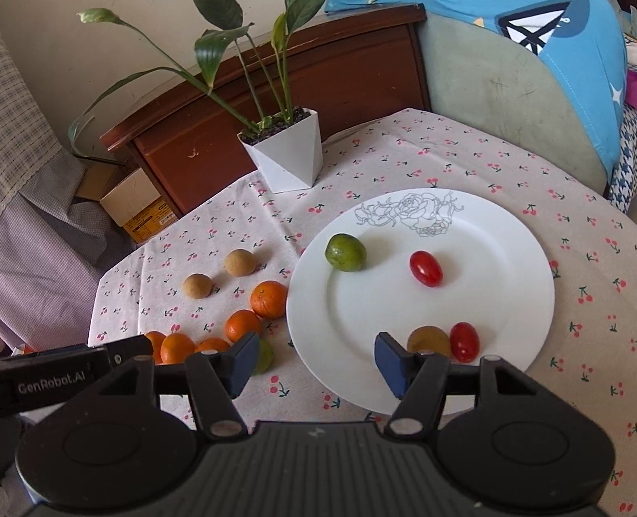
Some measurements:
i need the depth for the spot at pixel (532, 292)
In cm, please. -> Approx. 17.4 centimetres.
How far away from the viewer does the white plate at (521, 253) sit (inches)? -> Approx. 7.7 inches.
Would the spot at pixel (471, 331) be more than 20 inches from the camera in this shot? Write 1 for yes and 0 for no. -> 0
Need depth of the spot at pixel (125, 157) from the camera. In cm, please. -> Approx. 65.2 centimetres.
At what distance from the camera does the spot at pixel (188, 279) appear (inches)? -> Approx. 11.0 inches.
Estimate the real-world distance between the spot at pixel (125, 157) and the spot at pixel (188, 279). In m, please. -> Approx. 0.602 metres.
